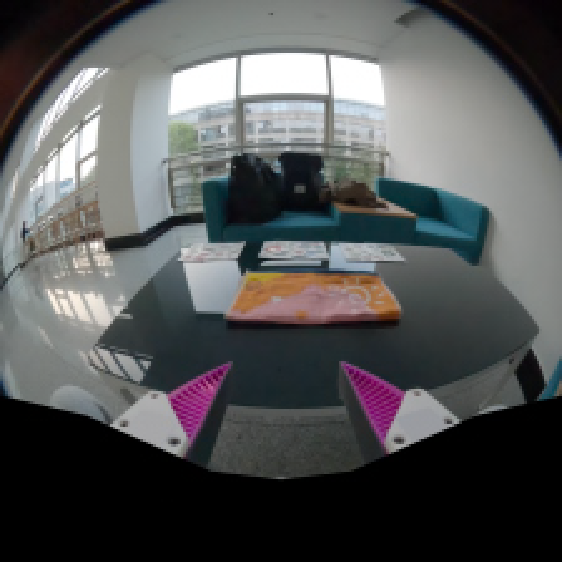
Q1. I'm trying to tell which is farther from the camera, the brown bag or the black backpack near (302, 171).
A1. The black backpack

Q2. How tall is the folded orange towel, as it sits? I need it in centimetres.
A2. 2.5 centimetres

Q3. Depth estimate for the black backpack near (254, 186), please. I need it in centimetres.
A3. 103.0 centimetres

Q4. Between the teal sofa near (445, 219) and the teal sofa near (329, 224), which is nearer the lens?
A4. The teal sofa near (329, 224)

